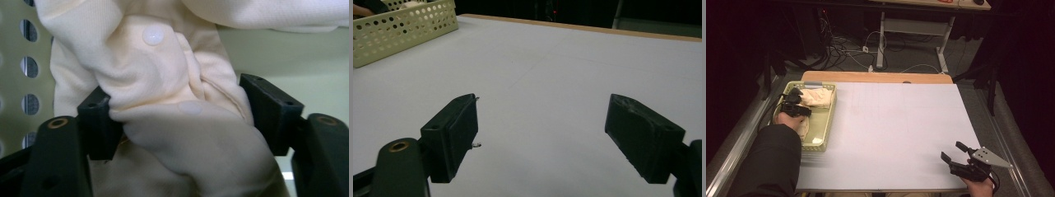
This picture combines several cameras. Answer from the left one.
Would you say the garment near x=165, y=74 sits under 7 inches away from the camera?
yes
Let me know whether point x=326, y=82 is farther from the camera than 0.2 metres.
no
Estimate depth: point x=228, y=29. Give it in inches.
4.3
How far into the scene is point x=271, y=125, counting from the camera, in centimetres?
7.2
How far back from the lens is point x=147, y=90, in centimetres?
7.2
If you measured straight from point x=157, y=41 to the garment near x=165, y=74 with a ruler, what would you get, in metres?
0.015
